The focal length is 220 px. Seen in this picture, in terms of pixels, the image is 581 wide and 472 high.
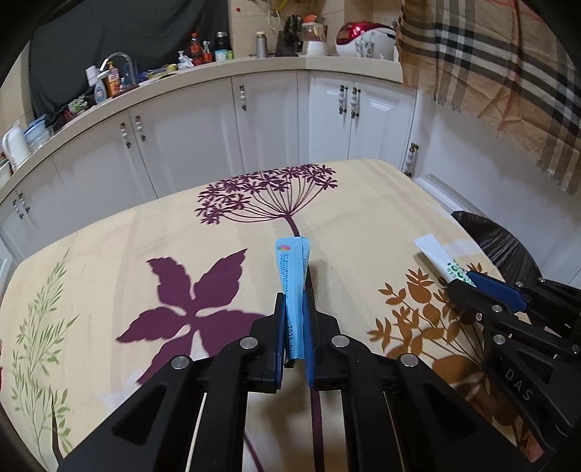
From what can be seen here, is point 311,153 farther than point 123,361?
Yes

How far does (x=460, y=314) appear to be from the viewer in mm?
129

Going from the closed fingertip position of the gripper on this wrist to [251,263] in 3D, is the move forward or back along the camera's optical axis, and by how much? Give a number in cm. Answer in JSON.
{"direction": "forward", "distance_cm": 4.4}

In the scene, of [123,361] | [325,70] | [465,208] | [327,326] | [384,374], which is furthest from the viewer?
[325,70]

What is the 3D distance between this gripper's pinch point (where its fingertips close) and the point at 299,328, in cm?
3.1

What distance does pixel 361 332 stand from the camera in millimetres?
131

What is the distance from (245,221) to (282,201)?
46 millimetres

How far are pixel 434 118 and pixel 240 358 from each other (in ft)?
2.059

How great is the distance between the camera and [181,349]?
0.123 metres

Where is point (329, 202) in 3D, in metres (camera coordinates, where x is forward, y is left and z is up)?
(0.225, -0.036, 0.042)

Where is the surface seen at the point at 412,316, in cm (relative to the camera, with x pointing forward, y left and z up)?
(13.5, -8.3, -5.1)

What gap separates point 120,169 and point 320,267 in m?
0.981

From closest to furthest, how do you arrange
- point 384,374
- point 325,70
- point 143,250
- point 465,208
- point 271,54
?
point 384,374 < point 143,250 < point 465,208 < point 325,70 < point 271,54

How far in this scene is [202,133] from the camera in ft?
2.619

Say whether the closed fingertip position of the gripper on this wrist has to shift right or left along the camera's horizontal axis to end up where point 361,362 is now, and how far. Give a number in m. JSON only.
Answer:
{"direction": "right", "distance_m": 0.023}

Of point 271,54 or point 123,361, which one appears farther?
point 271,54

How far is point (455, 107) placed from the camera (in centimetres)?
30.7

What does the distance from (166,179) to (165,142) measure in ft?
0.575

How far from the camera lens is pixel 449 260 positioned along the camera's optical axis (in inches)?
5.48

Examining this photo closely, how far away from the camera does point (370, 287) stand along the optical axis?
15.5 centimetres

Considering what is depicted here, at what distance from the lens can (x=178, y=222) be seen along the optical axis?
0.213 metres

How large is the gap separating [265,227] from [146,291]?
12.2 centimetres

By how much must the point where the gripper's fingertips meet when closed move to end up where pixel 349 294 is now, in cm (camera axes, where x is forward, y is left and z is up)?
(2.1, -4.0, -0.1)

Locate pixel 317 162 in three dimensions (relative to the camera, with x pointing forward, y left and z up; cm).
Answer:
(106.6, -12.1, 41.1)

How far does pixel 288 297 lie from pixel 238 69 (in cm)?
91.9

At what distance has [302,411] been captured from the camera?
98mm
